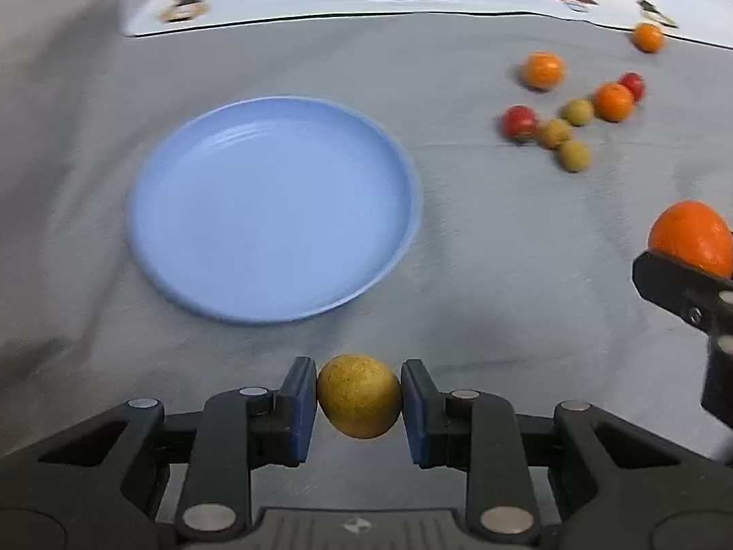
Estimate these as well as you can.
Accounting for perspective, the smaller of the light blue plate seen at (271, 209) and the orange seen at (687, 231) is the orange.
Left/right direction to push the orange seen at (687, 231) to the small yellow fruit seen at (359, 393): left.
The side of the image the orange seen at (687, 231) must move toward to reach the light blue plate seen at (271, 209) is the left.
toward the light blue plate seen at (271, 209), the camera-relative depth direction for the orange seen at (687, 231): farther
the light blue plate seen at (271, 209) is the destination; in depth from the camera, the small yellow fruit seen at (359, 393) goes farther
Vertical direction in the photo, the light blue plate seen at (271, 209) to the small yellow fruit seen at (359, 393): down.
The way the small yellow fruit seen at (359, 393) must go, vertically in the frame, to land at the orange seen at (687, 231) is up.
